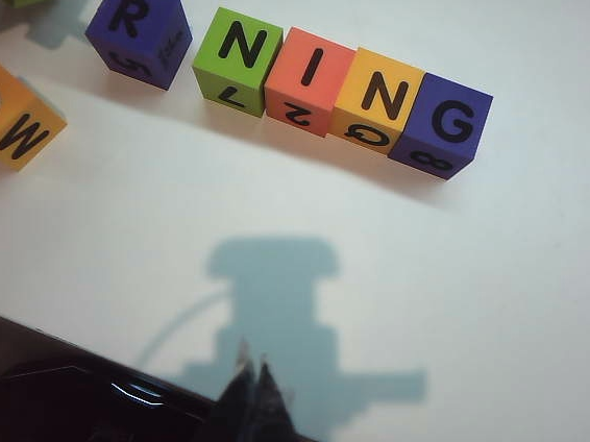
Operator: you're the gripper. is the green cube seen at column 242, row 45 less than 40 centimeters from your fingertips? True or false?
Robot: True.
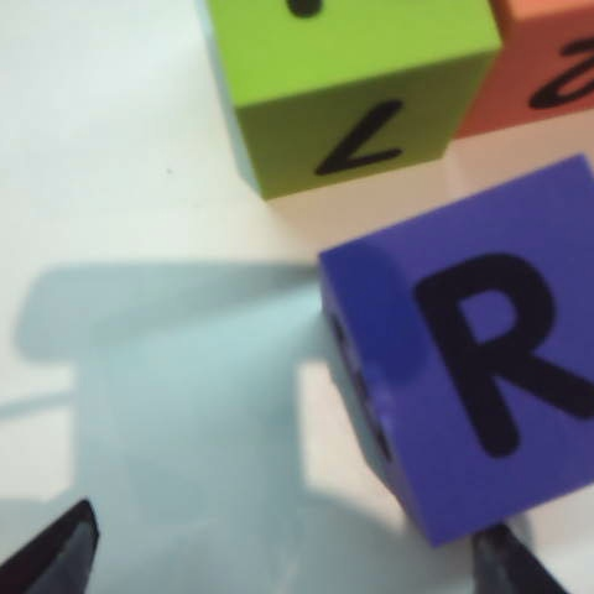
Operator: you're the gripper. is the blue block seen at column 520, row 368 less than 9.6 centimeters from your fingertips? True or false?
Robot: True.
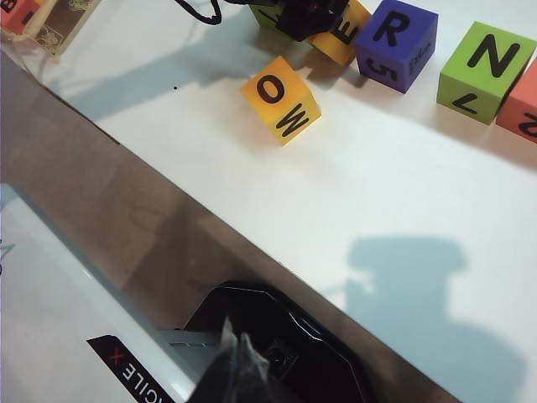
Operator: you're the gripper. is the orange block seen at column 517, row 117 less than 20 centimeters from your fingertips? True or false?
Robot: False.
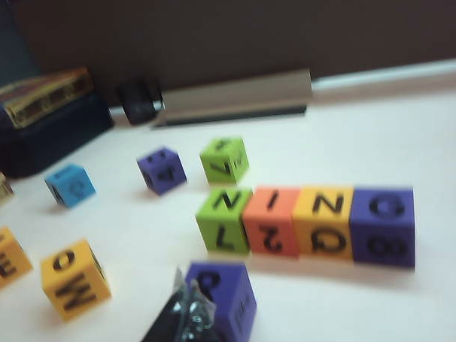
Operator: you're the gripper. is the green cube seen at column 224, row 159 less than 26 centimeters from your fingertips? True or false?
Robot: False.
